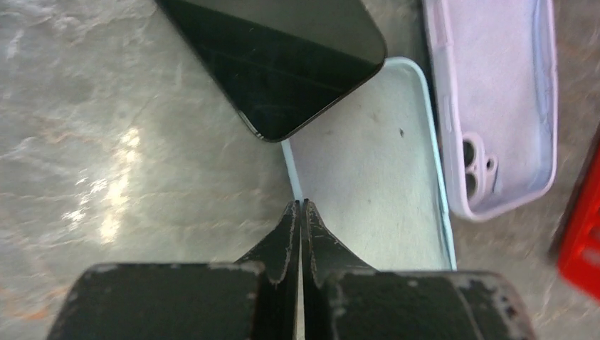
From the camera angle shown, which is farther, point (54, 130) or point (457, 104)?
point (457, 104)

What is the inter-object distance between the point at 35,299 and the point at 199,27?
5.63 inches

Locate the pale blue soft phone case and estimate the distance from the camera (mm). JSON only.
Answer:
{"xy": [369, 177], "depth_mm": 168}

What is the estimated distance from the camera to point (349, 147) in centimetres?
16.2

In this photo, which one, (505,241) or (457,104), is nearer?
(457,104)

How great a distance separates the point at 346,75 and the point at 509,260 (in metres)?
0.160

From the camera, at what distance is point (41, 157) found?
0.133m

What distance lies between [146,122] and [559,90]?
231mm

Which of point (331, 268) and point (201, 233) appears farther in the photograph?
point (201, 233)

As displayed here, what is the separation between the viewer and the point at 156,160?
142mm

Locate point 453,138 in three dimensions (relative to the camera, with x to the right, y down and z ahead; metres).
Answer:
(0.081, -0.016, 0.159)

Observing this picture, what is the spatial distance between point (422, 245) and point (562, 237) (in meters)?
0.102

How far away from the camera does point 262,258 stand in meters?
0.081

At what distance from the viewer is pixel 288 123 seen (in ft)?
0.459

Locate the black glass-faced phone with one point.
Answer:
(283, 49)

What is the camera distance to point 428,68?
160 millimetres

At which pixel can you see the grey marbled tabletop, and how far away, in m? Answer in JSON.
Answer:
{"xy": [105, 142], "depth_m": 0.136}

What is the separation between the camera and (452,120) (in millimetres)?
157

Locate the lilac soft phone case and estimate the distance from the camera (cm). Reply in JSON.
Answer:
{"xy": [490, 85], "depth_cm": 16.3}

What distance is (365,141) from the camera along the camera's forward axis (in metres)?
0.163

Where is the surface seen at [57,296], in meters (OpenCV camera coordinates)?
(-0.112, 0.058, 0.143)
